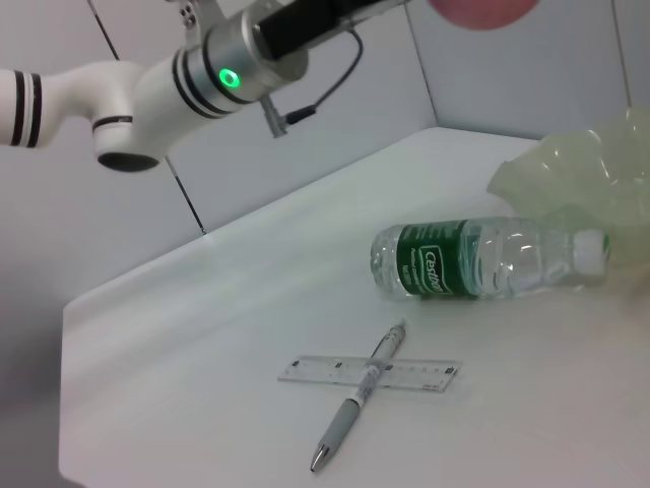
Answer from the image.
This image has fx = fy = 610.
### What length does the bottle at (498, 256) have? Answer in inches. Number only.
7.0

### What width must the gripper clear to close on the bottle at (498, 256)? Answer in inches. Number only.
2.3

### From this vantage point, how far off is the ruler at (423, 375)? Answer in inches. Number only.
16.0

